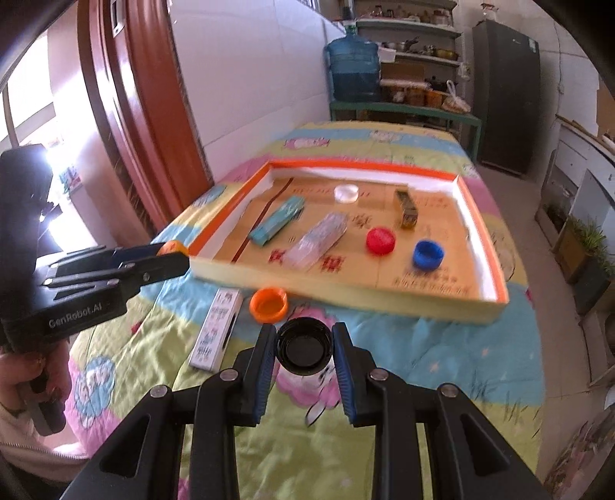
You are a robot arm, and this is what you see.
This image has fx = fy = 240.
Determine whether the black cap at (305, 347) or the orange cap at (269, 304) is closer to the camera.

The nearer one is the black cap.

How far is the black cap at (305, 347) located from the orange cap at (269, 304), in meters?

Roughly 0.088 meters.

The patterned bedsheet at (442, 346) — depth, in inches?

6.0 inches or so.

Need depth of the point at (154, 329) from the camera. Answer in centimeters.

It's about 19.5 centimeters away.

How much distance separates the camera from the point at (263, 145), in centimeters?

54.6 centimeters or so.

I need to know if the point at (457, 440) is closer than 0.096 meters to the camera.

Yep.

